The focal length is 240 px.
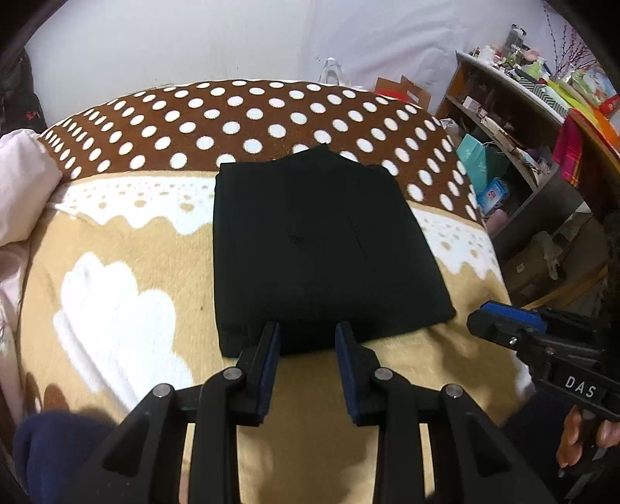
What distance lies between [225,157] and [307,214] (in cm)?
13.4

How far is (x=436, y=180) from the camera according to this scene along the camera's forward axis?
1.030ft

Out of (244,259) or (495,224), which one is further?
(495,224)

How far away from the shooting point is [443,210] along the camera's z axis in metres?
0.296

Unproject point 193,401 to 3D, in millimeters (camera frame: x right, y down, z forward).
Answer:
(-39, 46, 66)

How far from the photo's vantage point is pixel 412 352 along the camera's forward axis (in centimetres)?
19.8

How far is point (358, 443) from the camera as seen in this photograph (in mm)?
153

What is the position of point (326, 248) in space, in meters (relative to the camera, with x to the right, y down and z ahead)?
(0.018, -0.016, 0.212)

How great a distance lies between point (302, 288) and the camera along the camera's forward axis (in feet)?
0.612

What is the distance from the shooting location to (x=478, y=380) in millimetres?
189

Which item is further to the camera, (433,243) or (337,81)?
(337,81)

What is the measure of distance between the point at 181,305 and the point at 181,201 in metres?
0.119

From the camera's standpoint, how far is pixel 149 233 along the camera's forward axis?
0.691 feet

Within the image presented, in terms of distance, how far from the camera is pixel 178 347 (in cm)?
16.8

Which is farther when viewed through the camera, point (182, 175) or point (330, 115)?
point (330, 115)

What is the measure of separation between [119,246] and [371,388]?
26.3 cm

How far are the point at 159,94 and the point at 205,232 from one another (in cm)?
31.0

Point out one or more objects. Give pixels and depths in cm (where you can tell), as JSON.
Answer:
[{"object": "black pants", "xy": [317, 240], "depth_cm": 21.8}, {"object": "pink quilt", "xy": [19, 186]}, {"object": "bed blanket", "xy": [136, 290], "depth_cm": 18.3}]
